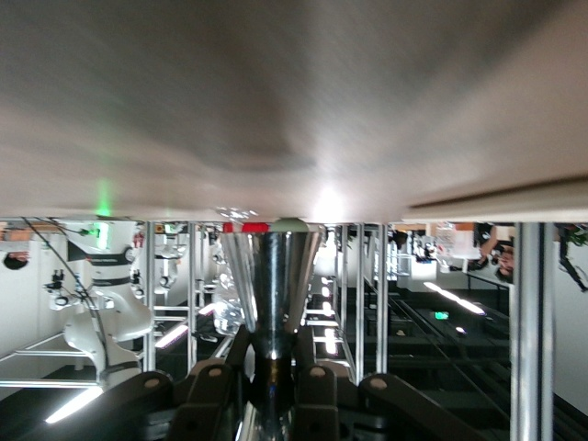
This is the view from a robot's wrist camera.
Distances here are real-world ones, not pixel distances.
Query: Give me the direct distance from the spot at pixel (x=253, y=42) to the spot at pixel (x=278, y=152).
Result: about 6 cm
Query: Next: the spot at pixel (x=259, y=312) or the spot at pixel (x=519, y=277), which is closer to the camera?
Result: the spot at pixel (x=259, y=312)
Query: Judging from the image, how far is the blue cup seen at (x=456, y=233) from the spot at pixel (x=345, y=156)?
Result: I don't see any blue cup in this image.
